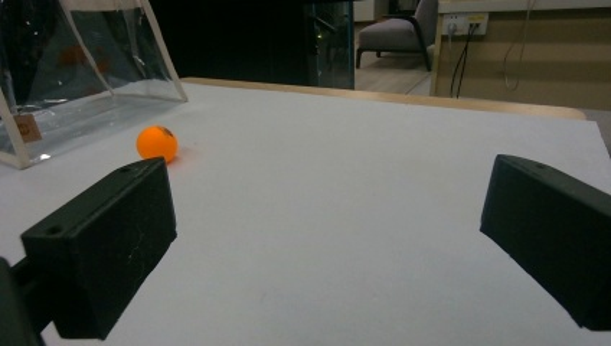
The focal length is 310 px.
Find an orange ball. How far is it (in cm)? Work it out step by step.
Pixel: (156, 142)
Endpoints: (138, 139), (177, 146)
Apparent size = sqrt((177 - 138)^2 + (146 - 139)^2) = 40 px
Physical size: about 3.9 cm
Depth = focal length * physical size / apparent size = 310 * 3.9 / 40 = 30.2 cm
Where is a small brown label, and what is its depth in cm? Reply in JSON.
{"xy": [23, 118], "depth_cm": 35.4}
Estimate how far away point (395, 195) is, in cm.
25.1
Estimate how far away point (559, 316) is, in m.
0.15
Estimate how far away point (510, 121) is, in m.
0.34
